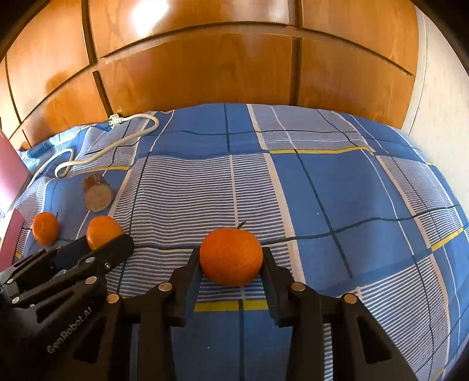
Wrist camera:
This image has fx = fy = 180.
- how wide would u say the orange at (232, 257) is
Answer in inches. Leave out the unit.
= 1.4
- Who's closer to the camera, the cloth or the orange at (232, 257)?
= orange
